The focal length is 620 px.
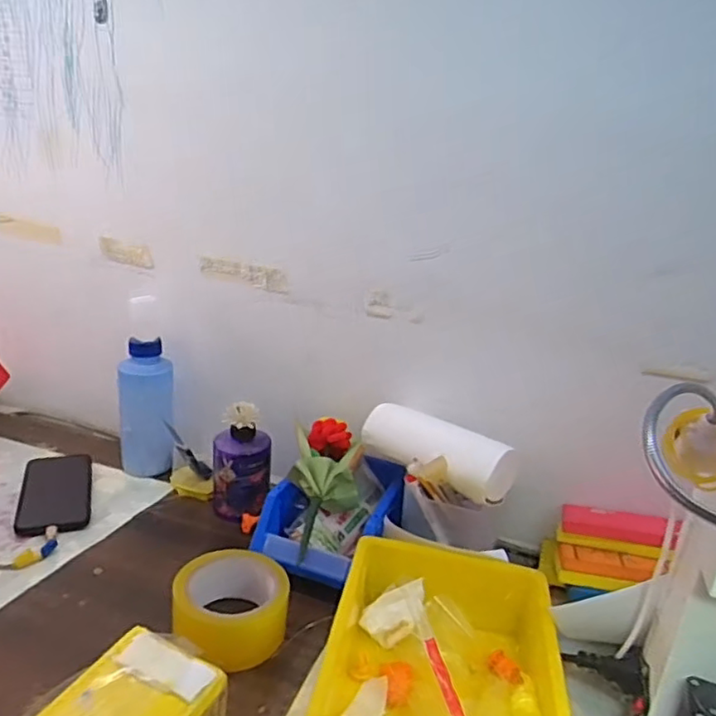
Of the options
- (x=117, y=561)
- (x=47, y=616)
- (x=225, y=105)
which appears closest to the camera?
(x=47, y=616)

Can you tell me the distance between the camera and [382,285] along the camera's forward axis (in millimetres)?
702

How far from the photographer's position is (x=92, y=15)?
73.8 cm

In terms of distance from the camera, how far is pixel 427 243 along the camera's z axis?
680 mm

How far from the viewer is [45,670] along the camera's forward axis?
1.676ft

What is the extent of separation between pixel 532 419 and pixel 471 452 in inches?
4.22

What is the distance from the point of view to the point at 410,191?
68.3 centimetres

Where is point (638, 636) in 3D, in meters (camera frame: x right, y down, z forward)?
(0.232, 0.230, 0.511)

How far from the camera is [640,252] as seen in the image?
630mm

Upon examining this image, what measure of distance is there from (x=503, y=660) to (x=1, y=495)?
23.22 inches

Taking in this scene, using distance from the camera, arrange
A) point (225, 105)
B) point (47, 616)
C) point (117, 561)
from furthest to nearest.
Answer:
point (225, 105)
point (117, 561)
point (47, 616)

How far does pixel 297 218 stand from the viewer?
0.719 meters

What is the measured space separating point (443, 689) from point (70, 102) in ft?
2.561

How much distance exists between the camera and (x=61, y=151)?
803 millimetres

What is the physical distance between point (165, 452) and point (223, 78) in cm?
46.1

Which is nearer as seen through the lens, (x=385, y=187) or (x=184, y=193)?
(x=385, y=187)

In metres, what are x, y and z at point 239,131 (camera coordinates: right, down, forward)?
(-0.140, -0.268, 0.730)

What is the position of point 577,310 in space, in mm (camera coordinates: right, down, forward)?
(217, -47, 611)

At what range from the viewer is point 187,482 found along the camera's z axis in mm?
773

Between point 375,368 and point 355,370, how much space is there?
0.025 meters

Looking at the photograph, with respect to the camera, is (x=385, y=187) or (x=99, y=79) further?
(x=99, y=79)

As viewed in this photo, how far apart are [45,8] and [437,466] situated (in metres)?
0.701
